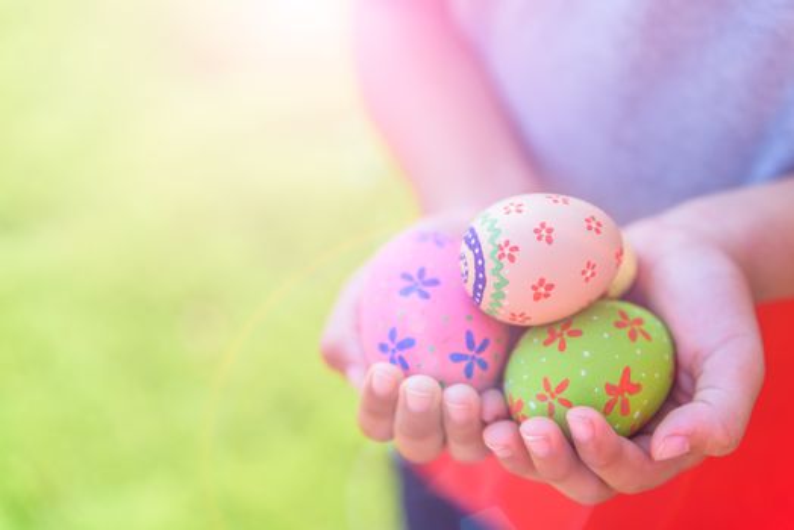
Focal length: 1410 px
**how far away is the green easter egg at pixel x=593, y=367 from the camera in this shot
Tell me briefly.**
Roughly 0.432 m.

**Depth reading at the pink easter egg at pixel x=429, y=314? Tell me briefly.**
About 0.452 m.

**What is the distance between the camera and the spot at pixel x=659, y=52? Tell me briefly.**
The camera is 0.484 m from the spot at pixel x=659, y=52.

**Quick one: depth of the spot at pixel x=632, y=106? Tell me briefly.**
The camera is 0.504 m from the spot at pixel x=632, y=106.

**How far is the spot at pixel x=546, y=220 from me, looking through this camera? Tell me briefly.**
Estimated at 0.432 m.

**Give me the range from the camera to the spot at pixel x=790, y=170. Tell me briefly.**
Depth: 0.490 m.

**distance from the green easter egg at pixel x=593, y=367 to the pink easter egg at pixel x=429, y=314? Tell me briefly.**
~0.056 m

